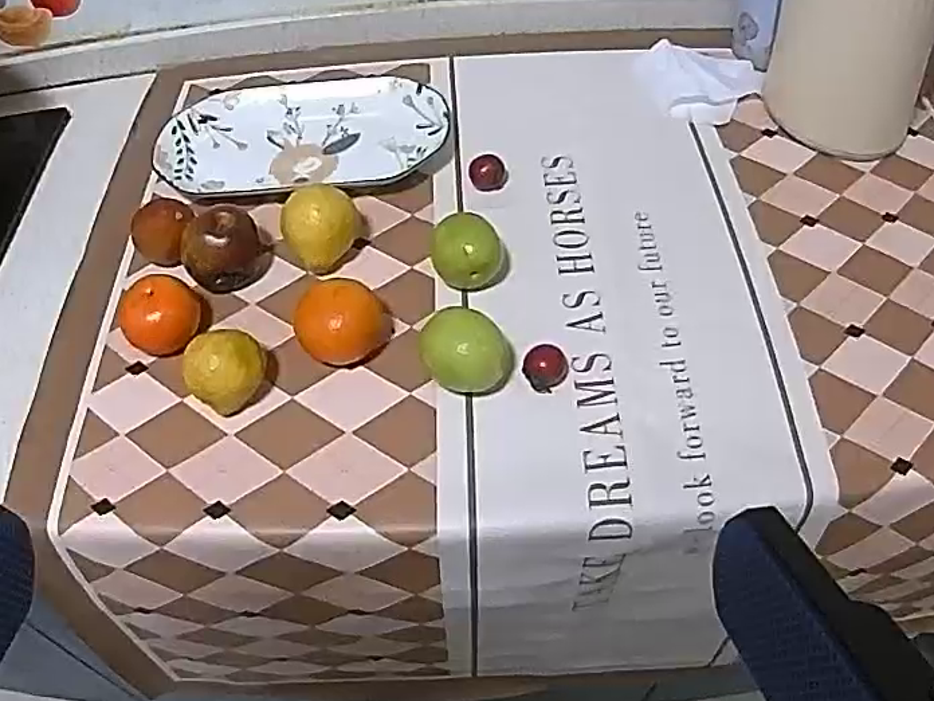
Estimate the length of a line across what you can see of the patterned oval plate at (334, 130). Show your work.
True size ≈ 27.7 cm
Edges: (156, 148), (450, 126)
Size in the image = √((450 − 156)² + (148 − 126)²) = 295 px
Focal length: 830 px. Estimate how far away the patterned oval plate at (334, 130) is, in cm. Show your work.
Distance from the camera = focal length × true size / size in the image = 830 × 27.7 / 295 = 77.9 cm
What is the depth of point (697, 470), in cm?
49.8
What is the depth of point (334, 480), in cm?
53.1
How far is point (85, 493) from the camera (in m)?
0.542
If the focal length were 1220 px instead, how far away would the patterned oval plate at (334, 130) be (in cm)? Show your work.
Distance from the camera = focal length × true size / size in the image = 1220 × 27.7 / 295 = 114.6 cm
